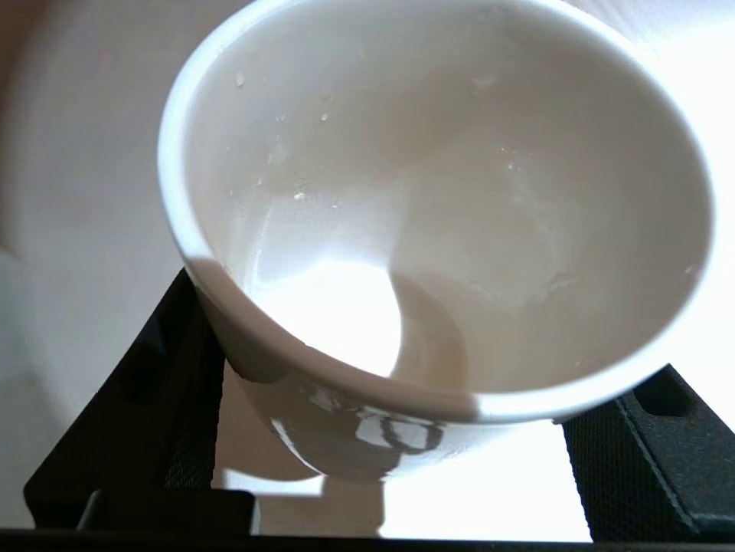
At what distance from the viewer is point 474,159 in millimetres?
143

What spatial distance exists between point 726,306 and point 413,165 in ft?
0.760

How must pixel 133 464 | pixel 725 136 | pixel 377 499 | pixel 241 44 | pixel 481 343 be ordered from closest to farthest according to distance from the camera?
pixel 133 464 → pixel 241 44 → pixel 481 343 → pixel 377 499 → pixel 725 136

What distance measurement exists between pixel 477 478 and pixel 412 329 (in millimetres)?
98

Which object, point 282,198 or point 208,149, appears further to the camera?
point 282,198

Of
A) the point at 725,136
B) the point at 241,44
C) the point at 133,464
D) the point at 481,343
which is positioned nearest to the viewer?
the point at 133,464

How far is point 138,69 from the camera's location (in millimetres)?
317

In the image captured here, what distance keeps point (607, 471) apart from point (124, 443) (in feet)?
0.282

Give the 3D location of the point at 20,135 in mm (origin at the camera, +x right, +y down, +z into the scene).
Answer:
(-202, -82, 281)

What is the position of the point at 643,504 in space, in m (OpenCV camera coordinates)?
(0.046, 0.038, 0.085)

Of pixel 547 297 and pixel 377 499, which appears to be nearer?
pixel 547 297

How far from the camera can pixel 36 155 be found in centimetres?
27.8

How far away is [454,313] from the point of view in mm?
165

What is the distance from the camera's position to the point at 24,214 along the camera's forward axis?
0.850ft

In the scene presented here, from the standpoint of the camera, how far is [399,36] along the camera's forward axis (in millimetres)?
120

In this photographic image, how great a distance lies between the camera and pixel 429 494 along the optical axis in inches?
8.63

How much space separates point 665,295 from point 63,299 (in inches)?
10.02

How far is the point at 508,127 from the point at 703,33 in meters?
0.373

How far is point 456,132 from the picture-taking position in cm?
14.0

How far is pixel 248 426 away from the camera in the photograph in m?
0.225

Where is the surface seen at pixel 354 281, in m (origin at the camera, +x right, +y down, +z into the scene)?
(-0.005, 0.002, 0.170)

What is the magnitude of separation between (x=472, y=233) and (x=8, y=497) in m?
0.221
